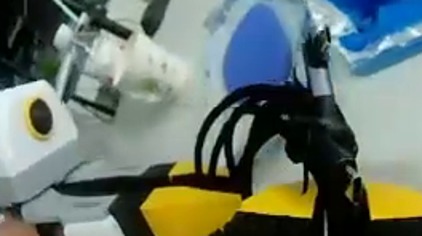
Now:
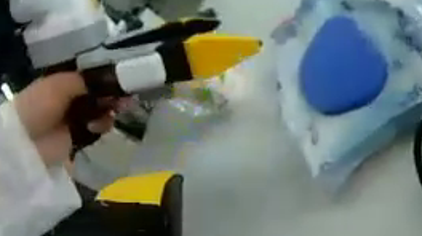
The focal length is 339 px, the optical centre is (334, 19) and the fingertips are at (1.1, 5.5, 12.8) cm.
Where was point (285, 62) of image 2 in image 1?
[214, 51]
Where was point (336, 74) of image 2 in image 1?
[252, 64]
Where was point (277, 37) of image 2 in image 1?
[209, 25]
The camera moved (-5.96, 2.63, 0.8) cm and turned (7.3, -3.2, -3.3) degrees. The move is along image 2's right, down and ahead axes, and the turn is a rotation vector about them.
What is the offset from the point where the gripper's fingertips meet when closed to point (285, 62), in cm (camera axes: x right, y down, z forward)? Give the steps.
Same point in image 1: (214, 51)
Lens distortion: too large to triangulate
Depth ≈ 33.5 cm
Right of the camera ≈ -4.9 cm
Down from the camera ≈ 4.4 cm
From the fingertips = (right, down, depth) - fingertips = (-4.9, 4.4, 33.5) - (1.1, 5.5, 12.8) = (-6.0, -1.1, 20.7) cm
Between the fingers? no
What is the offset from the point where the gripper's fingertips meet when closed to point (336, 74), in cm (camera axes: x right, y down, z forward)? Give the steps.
Same point in image 1: (252, 64)
Lens distortion: small
With the camera's turn undone = (252, 64) rotated by (-7.3, 3.2, 3.3) degrees = (266, 104)
Parallax in x = 266 - 336 = -70 px
Pixels from centre = 266 - 334 = -68 px
Depth = (focal length * move right - pixels from centre * move ahead) / parallax = (339 * (-5.96) - (-68) * 0.8) / (-70) = (-2020.44 - (-54.4)) / (-70) = -1966.04 / (-70) = 28.1 cm
Right of the camera = (x - centre x) * depth / focal length = (336 - 334) * 28.1 / 339 = 0.2 cm
Down from the camera = (y - centre y) * depth / focal length = (74 - 19) * 28.1 / 339 = 4.6 cm
From the fingertips = (right, down, depth) - fingertips = (0.2, 4.6, 28.1) - (1.1, 5.5, 12.8) = (-0.9, -0.9, 15.3) cm
Between the fingers? no
